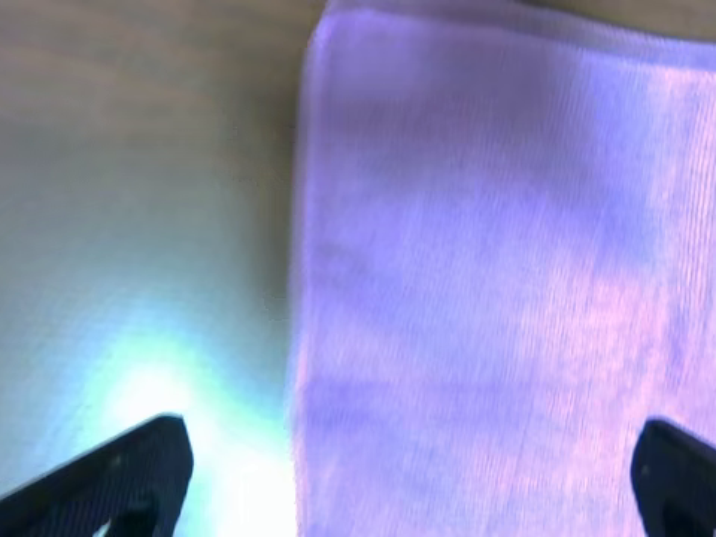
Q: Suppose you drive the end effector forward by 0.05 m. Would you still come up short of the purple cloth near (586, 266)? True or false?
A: true
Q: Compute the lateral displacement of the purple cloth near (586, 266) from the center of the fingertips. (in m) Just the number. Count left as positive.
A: -0.076
